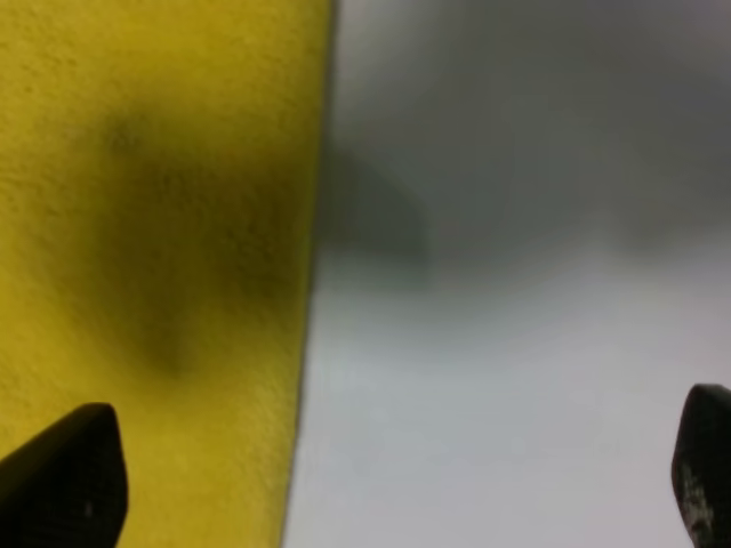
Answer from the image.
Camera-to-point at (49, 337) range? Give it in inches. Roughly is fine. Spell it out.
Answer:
Six inches
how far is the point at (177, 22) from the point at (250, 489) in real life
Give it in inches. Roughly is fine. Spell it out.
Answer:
Four inches
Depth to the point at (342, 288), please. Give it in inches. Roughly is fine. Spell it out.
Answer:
Six inches
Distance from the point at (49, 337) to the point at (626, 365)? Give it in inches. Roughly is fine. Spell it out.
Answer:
Five inches
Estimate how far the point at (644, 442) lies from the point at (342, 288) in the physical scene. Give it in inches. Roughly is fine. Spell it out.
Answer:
Four inches
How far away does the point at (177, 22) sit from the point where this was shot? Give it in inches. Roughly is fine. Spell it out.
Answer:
Six inches
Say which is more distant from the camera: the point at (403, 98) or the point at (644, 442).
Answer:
The point at (644, 442)
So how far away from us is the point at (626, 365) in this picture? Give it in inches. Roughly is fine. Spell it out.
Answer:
Seven inches
